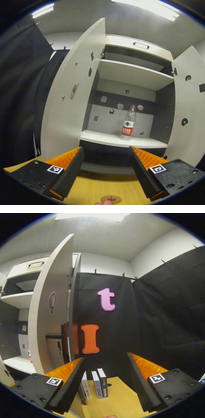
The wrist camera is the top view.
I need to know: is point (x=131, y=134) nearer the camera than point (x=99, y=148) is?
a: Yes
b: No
a: Yes
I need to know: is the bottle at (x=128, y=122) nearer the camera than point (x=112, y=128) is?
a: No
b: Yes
b: Yes
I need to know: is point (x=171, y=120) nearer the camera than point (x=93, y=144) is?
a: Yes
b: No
a: Yes
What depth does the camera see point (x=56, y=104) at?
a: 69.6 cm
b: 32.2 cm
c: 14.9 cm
c: 14.9 cm
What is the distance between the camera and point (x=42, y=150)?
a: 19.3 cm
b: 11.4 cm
b: 11.4 cm
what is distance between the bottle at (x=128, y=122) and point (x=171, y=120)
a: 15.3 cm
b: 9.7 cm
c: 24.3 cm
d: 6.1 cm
c: 24.3 cm
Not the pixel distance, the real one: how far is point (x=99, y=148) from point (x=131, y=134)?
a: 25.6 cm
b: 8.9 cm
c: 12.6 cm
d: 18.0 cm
a: 25.6 cm
